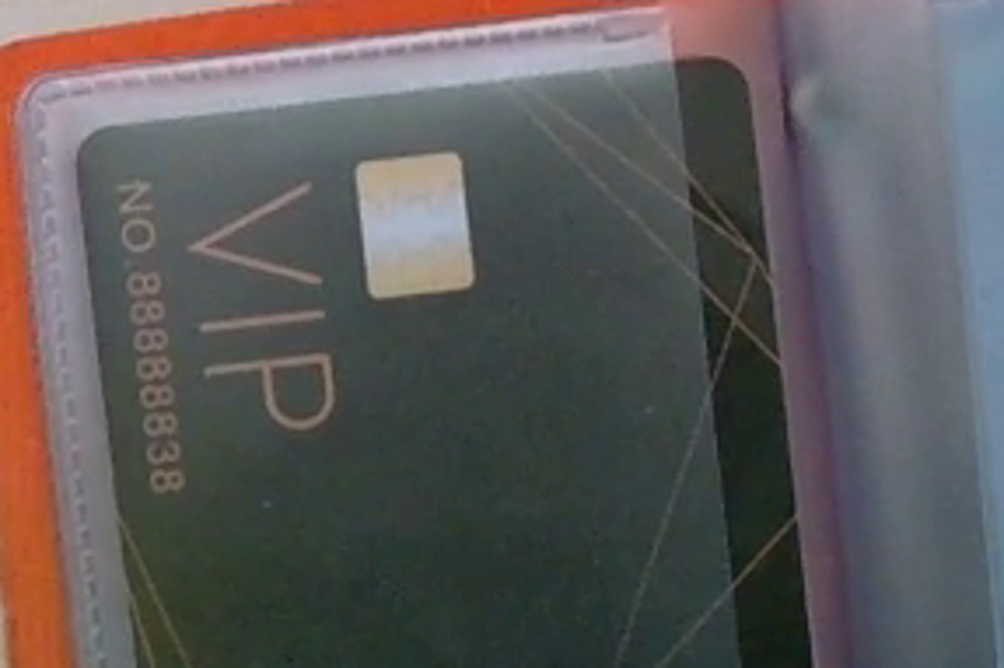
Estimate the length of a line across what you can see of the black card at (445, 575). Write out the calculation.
Actual size ≈ 5.7 cm
Endpoints: (133, 610), (790, 537)
Size in pixels = √((790 - 133)² + (610 - 537)²) = 661 px
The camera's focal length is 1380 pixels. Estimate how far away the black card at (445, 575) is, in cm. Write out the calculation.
Depth = focal length · actual size / size in pixels = 1380 · 5.7 / 661 = 11.9 cm
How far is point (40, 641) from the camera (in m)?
0.120
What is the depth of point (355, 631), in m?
0.118
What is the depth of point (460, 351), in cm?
11.8
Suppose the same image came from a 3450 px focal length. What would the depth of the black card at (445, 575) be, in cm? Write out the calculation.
Depth = focal length · actual size / size in pixels = 3450 · 5.7 / 661 = 29.8 cm
